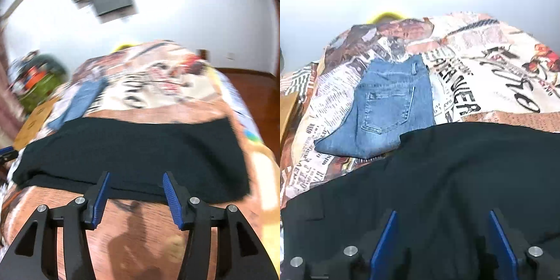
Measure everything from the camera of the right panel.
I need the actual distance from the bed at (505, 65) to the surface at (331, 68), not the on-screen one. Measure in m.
roughly 0.519 m
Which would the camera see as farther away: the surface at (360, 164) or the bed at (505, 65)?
the bed at (505, 65)
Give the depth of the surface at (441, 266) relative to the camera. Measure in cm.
Approximately 15.4 cm.
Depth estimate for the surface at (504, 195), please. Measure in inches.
Close to 7.5 in.
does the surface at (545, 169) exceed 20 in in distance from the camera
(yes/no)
No
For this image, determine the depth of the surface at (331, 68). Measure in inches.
22.1 in or so.
